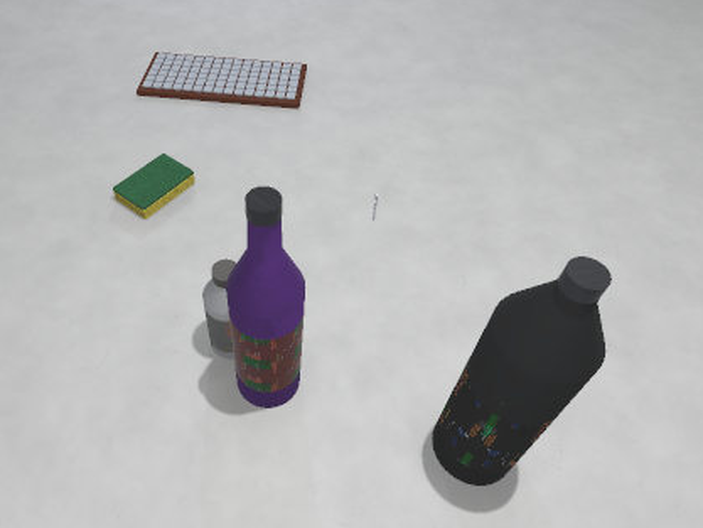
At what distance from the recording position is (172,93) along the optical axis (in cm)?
100.8

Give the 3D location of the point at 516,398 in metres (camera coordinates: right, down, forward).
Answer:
(0.132, 0.110, 0.485)

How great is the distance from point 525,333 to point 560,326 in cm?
2.6

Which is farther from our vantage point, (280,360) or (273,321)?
(280,360)

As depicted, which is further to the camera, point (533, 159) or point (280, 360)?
point (533, 159)

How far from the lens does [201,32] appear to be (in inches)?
46.01

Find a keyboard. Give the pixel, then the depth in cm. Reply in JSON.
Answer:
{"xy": [225, 80], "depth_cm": 103.8}

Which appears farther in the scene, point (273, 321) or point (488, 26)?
point (488, 26)

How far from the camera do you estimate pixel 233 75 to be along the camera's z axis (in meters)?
1.051

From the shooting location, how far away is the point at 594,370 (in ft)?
1.512

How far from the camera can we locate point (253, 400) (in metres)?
0.651

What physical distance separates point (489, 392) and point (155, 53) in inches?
36.50

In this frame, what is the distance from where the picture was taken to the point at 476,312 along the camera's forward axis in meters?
0.779

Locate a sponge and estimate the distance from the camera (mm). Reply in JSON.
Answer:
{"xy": [154, 186], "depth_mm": 834}

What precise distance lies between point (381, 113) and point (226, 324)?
22.12 inches

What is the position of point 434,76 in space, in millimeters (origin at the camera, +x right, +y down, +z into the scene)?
(155, -361, 1128)

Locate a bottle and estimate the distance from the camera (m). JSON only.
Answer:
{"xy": [523, 373], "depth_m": 0.460}

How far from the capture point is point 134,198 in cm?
81.4

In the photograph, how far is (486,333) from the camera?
19.45 inches

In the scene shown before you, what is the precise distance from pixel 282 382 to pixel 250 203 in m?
0.247
